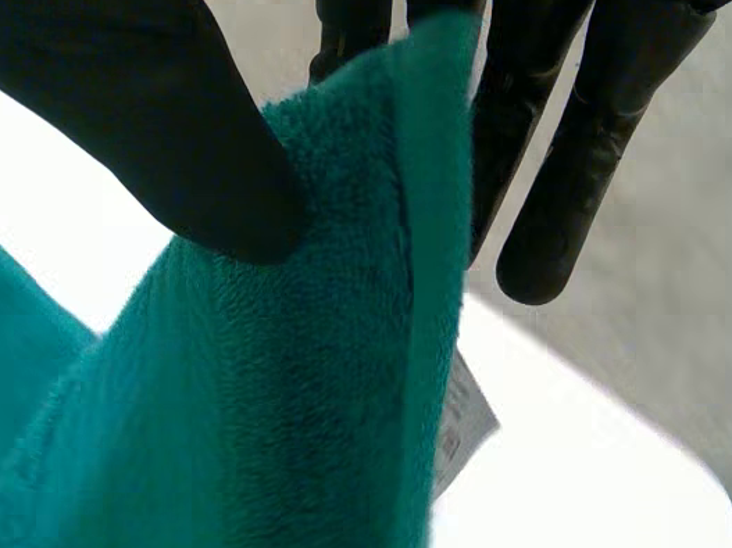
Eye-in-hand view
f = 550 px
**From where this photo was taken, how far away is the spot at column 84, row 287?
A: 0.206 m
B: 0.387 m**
B: 0.387 m

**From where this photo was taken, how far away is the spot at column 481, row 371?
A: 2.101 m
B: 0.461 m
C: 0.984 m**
B: 0.461 m

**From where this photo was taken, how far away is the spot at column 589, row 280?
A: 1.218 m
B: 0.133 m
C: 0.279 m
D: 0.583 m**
D: 0.583 m

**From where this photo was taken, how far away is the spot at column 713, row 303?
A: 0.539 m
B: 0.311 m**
A: 0.539 m

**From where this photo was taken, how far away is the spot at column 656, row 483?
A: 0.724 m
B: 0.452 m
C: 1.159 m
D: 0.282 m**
B: 0.452 m

